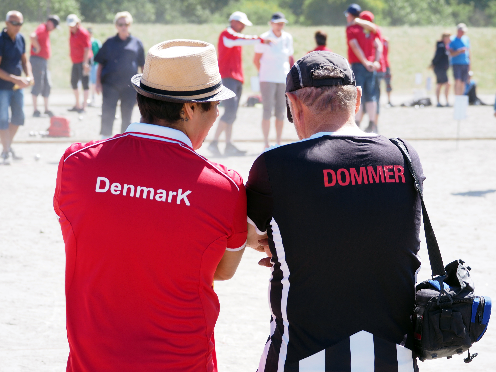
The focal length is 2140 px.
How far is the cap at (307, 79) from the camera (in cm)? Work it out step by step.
Opposite edges: (286, 80), (353, 73)
Actual size ~ 17.6 cm
Size in pixels = sqrt((353 - 286)**2 + (80 - 73)**2) = 67 px
Distance = focal length * actual size / size in pixels = 2140 * 17.6 / 67 = 562.1 cm
